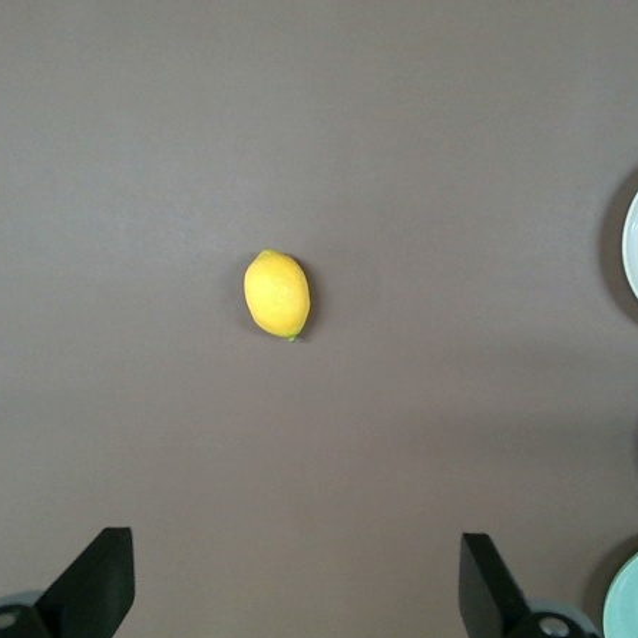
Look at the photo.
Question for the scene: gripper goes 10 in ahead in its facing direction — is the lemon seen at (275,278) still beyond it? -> yes
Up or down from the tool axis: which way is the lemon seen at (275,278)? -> up
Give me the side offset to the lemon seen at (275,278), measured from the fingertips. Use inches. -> left 1.8 in
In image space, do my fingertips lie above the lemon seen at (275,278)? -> no
